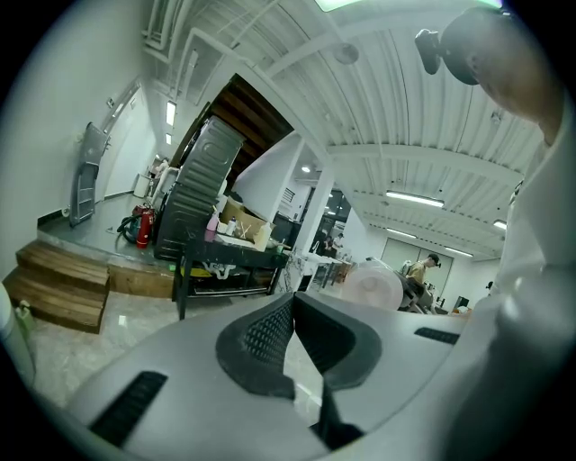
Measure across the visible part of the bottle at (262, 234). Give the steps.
Actual size ≈ 26.4 cm
Endpoints: (257, 249), (267, 222)
Size in pixels = √((267 - 257)² + (249 - 222)²) = 29 px
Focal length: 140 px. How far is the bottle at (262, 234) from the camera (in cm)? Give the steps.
Distance from the camera = focal length · actual size / size in pixels = 140 · 26.4 / 29 = 127.4 cm
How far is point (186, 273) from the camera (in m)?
0.796
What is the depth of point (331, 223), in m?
4.703
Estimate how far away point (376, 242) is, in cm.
487.5
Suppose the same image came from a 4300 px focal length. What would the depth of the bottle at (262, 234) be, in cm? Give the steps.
Distance from the camera = focal length · actual size / size in pixels = 4300 · 26.4 / 29 = 3914.5 cm
